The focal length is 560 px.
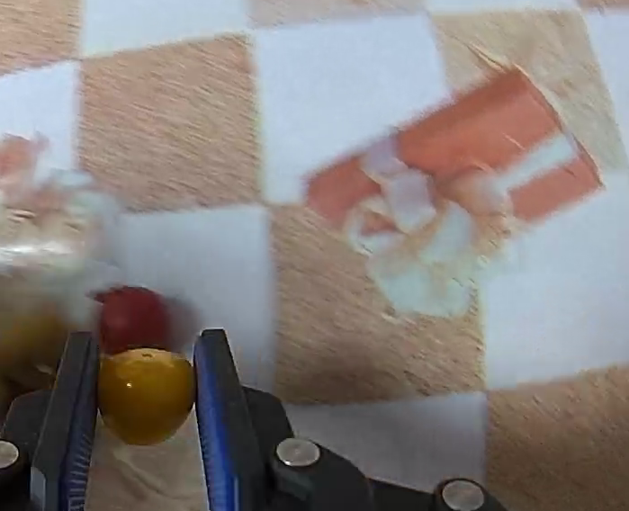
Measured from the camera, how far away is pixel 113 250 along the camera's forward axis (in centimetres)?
17.3

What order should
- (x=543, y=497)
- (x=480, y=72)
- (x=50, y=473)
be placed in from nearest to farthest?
(x=50, y=473) → (x=543, y=497) → (x=480, y=72)

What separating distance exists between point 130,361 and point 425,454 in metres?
0.097

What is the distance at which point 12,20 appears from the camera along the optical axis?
18.9 centimetres

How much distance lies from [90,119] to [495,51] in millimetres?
149

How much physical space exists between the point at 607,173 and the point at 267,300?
0.415 feet

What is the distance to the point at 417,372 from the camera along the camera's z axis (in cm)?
16.5

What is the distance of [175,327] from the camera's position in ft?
0.552

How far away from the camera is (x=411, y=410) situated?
0.164m

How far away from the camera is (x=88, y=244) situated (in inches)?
6.81

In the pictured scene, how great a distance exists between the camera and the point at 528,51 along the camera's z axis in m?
0.183

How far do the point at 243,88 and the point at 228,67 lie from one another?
0.034 feet

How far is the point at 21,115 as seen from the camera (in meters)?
0.182

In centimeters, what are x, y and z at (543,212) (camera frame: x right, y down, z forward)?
(7.7, -1.2, 17.3)

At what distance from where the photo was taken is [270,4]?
0.187 m

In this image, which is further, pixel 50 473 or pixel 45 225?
pixel 45 225

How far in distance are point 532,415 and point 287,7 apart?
16.1 centimetres

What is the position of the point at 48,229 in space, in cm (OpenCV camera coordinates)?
(-9.1, -0.8, 17.4)

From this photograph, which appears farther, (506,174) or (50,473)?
(506,174)

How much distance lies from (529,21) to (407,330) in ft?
0.397

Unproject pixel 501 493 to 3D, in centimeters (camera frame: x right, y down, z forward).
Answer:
(6.4, 7.4, 15.8)

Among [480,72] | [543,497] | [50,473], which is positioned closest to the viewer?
[50,473]

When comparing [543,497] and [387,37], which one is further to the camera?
[387,37]
